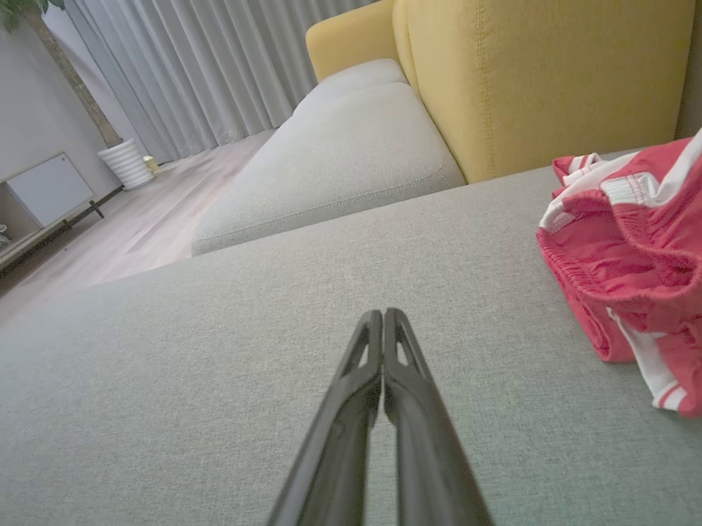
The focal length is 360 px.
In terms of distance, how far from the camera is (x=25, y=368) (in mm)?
416

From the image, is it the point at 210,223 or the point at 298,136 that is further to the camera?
the point at 298,136

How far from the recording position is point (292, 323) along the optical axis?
0.311 m

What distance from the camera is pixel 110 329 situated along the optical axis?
421 mm

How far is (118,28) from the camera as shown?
3472 mm

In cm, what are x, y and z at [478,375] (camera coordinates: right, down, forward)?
(8.0, 7.0, 21.5)

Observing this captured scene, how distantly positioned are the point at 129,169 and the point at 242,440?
3756 mm

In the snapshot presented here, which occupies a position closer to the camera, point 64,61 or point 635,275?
point 635,275

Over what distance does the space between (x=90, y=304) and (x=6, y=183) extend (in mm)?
2411

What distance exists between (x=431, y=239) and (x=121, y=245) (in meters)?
2.204

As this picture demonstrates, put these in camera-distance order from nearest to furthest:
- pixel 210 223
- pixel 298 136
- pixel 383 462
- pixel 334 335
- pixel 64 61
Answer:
pixel 383 462 < pixel 334 335 < pixel 210 223 < pixel 298 136 < pixel 64 61

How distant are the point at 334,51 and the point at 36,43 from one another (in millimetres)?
2387

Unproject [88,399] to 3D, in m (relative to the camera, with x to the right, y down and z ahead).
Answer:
(-0.234, 0.122, 0.324)

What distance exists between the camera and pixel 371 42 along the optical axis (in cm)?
257.0

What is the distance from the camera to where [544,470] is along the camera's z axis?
0.164m

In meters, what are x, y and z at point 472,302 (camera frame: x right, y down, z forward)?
(0.091, 0.029, 0.265)

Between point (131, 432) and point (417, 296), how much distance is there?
9.60 inches

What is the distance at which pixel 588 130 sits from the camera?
0.509 metres

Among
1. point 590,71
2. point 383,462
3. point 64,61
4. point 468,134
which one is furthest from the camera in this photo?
point 64,61

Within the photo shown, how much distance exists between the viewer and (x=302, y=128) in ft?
3.788

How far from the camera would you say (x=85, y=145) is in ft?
10.525

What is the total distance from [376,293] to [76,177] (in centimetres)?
308.3

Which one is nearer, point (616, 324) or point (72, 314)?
point (616, 324)
